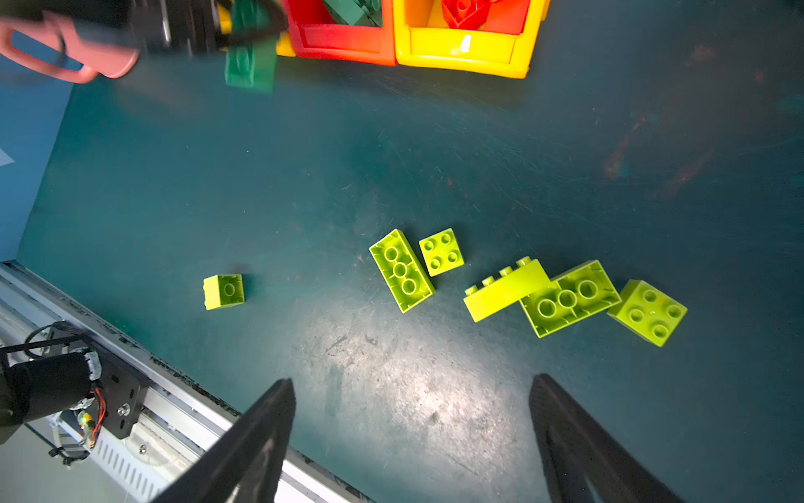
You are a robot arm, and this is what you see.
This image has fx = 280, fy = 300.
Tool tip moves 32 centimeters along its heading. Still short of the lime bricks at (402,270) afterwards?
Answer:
nope
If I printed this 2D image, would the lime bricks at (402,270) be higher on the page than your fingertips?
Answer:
yep
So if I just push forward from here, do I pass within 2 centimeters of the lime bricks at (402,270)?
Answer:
nope
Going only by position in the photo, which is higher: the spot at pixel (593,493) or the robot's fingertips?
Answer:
the robot's fingertips
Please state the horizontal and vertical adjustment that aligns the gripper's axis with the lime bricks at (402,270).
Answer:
left 0.4 centimeters; down 5.2 centimeters
